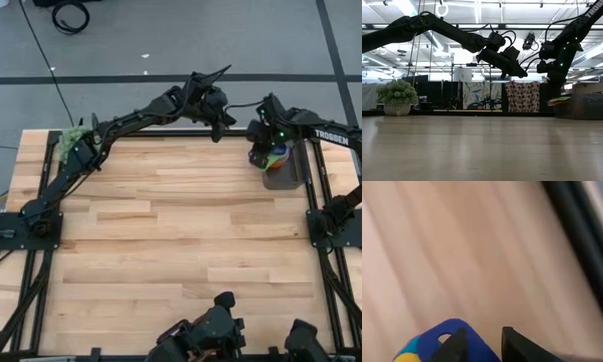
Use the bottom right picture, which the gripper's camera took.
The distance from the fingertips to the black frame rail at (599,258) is 12 cm.
